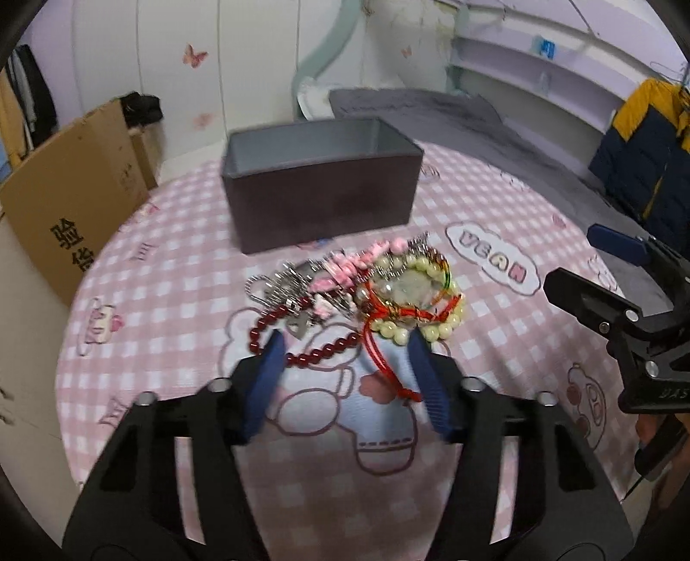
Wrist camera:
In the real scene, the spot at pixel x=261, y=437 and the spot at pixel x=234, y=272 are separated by 11.4 cm, point to point.
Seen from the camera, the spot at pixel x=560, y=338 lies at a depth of 14.6 cm.
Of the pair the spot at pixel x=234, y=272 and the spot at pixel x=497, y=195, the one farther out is the spot at pixel x=497, y=195.
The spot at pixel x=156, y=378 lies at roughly 11.8 cm from the camera.
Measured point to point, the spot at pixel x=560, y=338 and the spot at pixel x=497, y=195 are 18.7 cm apart.
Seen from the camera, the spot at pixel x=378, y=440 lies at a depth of 10.9 cm.
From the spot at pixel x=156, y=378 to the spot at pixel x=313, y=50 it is 148.6 cm.
